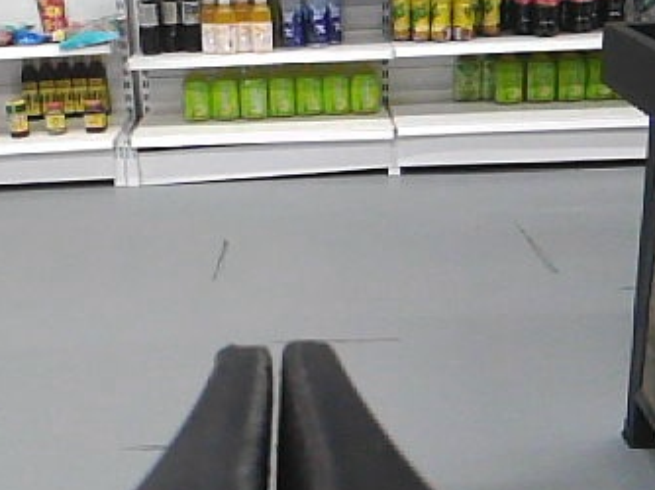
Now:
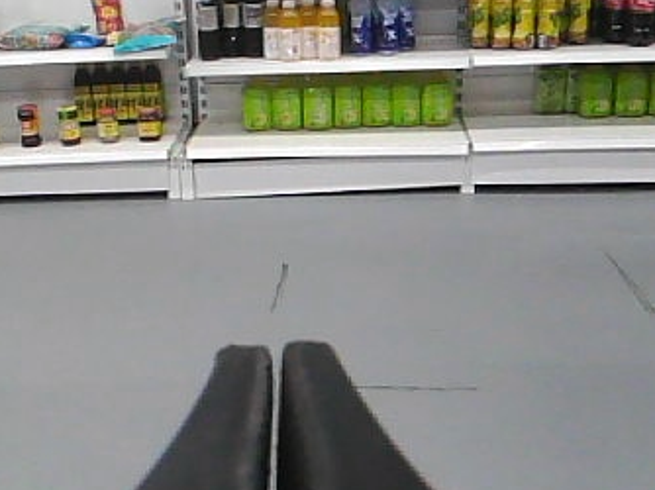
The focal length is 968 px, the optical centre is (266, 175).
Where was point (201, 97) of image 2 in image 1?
[143, 90]
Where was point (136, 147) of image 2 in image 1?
[82, 138]
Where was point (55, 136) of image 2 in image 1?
[5, 129]
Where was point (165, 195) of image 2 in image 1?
[111, 182]
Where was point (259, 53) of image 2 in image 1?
[198, 48]
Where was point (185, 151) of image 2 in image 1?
[130, 141]
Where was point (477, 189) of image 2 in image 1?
[403, 170]
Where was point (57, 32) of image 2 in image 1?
[5, 30]
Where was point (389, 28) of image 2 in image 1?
[318, 23]
